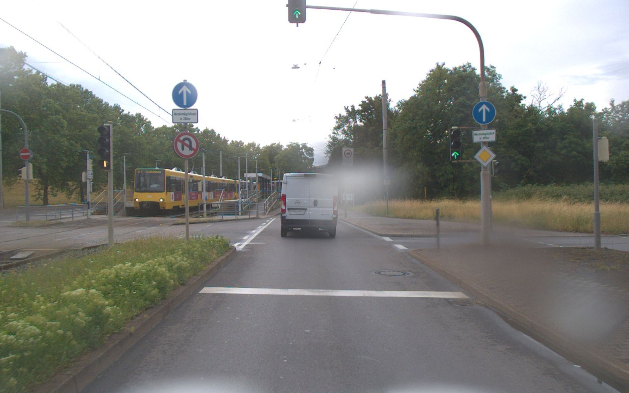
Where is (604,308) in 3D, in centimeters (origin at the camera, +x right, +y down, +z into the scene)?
(374, 137, 693)

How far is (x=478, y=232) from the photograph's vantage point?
67.8 feet

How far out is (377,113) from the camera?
64.3 metres

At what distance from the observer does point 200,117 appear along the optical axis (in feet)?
41.3

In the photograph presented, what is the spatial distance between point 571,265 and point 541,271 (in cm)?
105

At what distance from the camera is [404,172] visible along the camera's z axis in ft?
158

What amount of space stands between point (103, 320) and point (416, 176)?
4780 centimetres

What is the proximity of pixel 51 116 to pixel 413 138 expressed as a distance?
42055 mm

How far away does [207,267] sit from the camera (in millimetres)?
9775

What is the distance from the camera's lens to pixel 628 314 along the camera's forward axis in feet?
21.4

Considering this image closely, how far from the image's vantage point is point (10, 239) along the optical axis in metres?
17.8

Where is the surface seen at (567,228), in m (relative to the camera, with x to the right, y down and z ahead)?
(10.63, 1.29, 22.60)

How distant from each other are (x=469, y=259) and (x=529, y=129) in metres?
36.0

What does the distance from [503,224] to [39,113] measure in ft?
187

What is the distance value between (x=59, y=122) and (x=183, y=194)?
2550 cm

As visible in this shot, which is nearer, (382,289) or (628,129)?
(382,289)

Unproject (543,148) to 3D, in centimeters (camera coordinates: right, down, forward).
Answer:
(2050, -411, 4803)

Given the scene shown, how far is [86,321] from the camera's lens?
15.5 feet

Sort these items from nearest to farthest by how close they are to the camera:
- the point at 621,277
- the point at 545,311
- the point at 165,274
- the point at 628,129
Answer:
the point at 545,311, the point at 165,274, the point at 621,277, the point at 628,129

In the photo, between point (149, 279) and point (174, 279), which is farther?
point (174, 279)

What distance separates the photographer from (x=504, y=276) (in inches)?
378

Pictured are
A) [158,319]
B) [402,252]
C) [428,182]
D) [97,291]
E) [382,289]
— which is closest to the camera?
[97,291]

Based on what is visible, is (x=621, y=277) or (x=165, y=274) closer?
(x=165, y=274)
